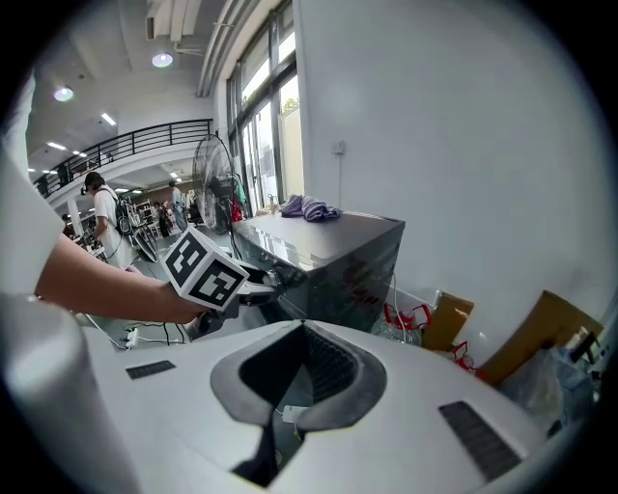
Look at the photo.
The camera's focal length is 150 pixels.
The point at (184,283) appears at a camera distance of 129 mm.
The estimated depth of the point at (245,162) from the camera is 2836 mm.
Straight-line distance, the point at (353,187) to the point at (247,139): 2928 mm.
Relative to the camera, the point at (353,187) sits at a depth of 909 mm.
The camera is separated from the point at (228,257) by 176 mm.
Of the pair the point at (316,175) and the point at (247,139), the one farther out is the point at (247,139).
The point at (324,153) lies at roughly 981 mm from the camera.
